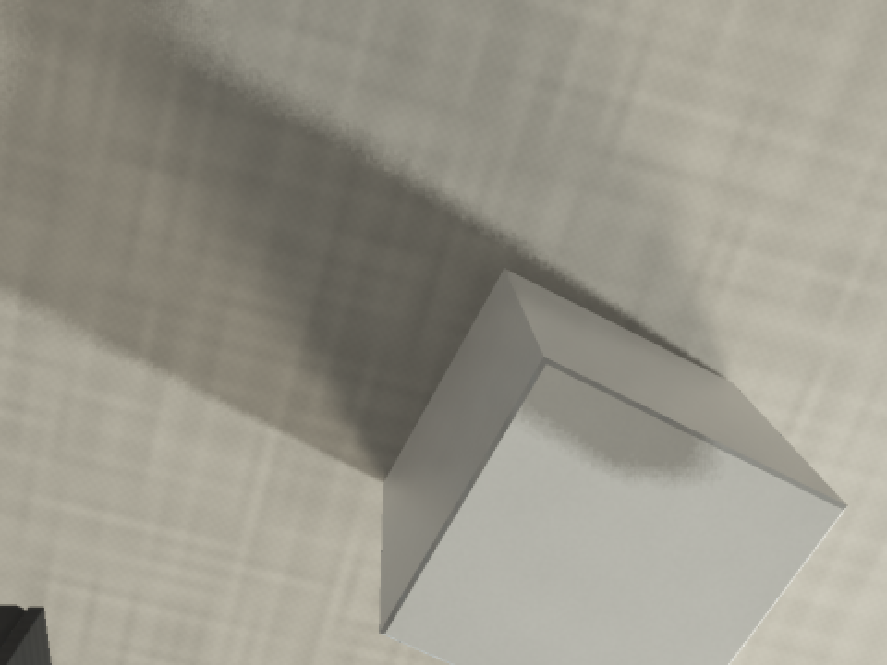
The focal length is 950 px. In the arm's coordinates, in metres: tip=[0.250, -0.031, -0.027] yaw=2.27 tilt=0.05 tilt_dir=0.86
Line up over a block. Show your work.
Block: at (588, 501)
Where the gripper would land: (474, 567)
Error right in the picture ≈ 0.015 m
Error up in the picture ≈ 0.011 m
Picture right, in the arm's axes = (cos(yaw), sin(yaw)) = (cos(2.27), sin(2.27)) = (-0.644, 0.765)
Picture up, in the arm's axes = (-sin(yaw), cos(yaw)) = (-0.765, -0.644)
Move = error right × picture right + error up × picture up = 0.015 × (-0.644, 0.765) + 0.011 × (-0.765, -0.644) = (-0.018, 0.004) m
Target = tip + move = (0.250, -0.031) + (-0.018, 0.004) = (0.232, -0.027) m
Distance to move = √((-0.018)² + 0.004²) = 0.018 m
Lined up to begin with (within 0.02 m)? 0.018 < 0.02, so yes
